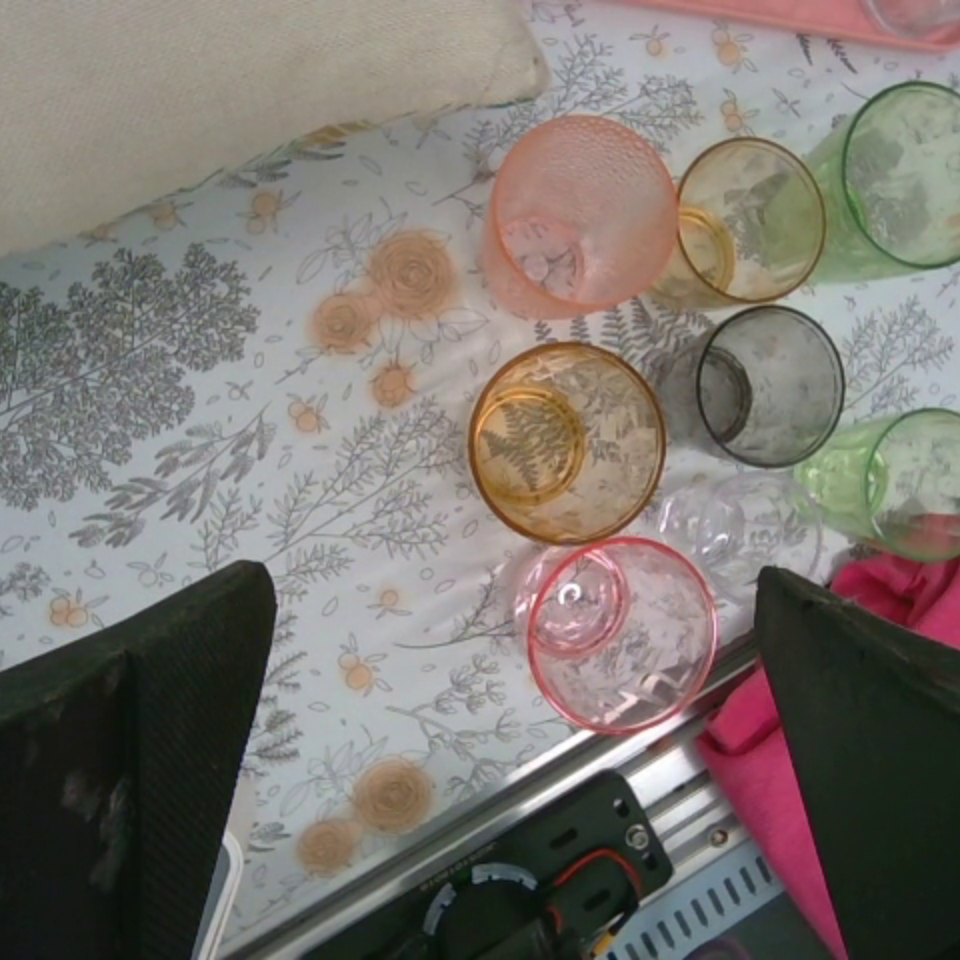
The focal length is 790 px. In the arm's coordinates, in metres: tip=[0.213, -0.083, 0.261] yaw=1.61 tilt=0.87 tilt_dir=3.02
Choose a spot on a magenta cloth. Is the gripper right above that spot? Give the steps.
Magenta cloth: pixel (949, 601)
Spot straight below the gripper: (423, 512)
Gap right in the image ≈ 0.266 m
Gap up in the image ≈ -0.046 m
Image right, in the arm's axes = (cos(yaw), sin(yaw)) = (cos(1.61), sin(1.61)) = (-0.039, 0.999)
Image up, in the arm's axes = (-sin(yaw), cos(yaw)) = (-0.999, -0.039)
Move = gap right × image right + gap up × image up = 0.266 × (-0.039, 0.999) + (-0.046) × (-0.999, -0.039) = (0.036, 0.268) m
Target = tip + move = (0.213, -0.083) + (0.036, 0.268) = (0.249, 0.185) m
Distance to move = √(0.036² + 0.268²) = 0.270 m
Lined up (within 0.02 m)? 0.270 ≥ 0.02, so no
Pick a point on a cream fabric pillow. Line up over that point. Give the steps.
Cream fabric pillow: pixel (35, 119)
Spot straight below the gripper: (423, 512)
Gap right in the image ≈ -0.137 m
Gap up in the image ≈ 0.137 m
Image right, in the arm's axes = (cos(yaw), sin(yaw)) = (cos(1.61), sin(1.61)) = (-0.039, 0.999)
Image up, in the arm's axes = (-sin(yaw), cos(yaw)) = (-0.999, -0.039)
Move = gap right × image right + gap up × image up = -0.137 × (-0.039, 0.999) + 0.137 × (-0.999, -0.039) = (-0.132, -0.142) m
Target = tip + move = (0.213, -0.083) + (-0.132, -0.142) = (0.081, -0.225) m
Distance to move = √((-0.132)² + (-0.142)²) = 0.194 m
Lined up before the move (within 0.02 m)? 0.194 ≥ 0.02, so no
